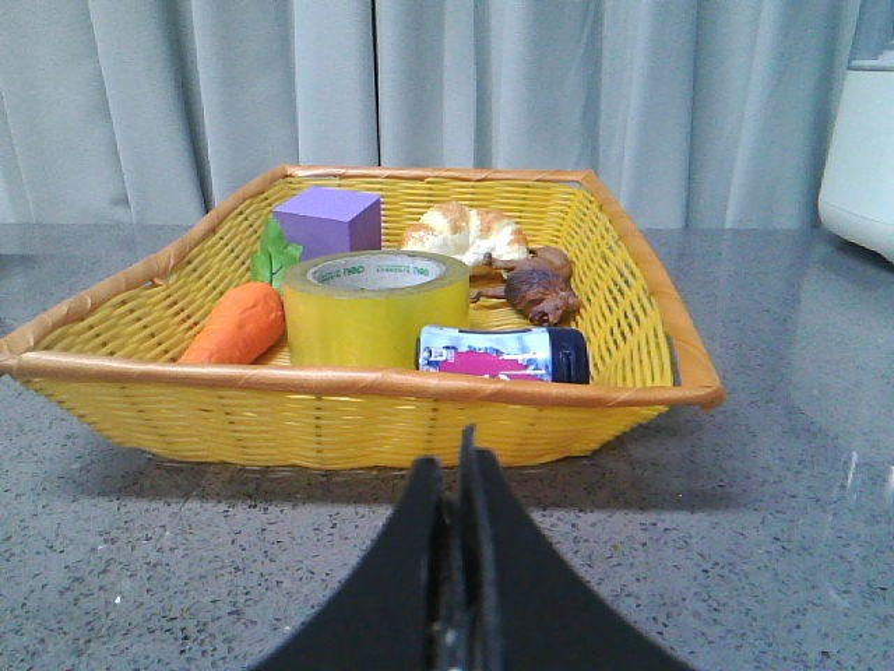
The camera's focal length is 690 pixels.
Operator: Would the gripper have to move left or right to meet the purple block? Answer in JSON.
Robot: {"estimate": "left"}
Operator: Hey, is the hand aimed at the yellow tape roll to within about 4 cm? Answer in JSON.
Robot: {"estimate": false}
Operator: If the gripper were to line up with the toy carrot, would it shift left or right? Answer in JSON.
Robot: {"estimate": "left"}
Operator: You're trying to reach the yellow basket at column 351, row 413. Move left or right? Answer in JSON.
Robot: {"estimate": "left"}
Operator: Check the distance from my fingertips to the small can. Answer in centimeters. Answer in JSON.
Robot: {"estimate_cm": 19.7}
Operator: Is the croissant positioned less than 90 cm from the arm's fingertips? Answer in JSON.
Robot: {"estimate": true}
Operator: Along the gripper's forward direction, how far do the fingertips have left to the purple block, in centimeters? Answer in JSON.
Robot: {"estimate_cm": 37.8}
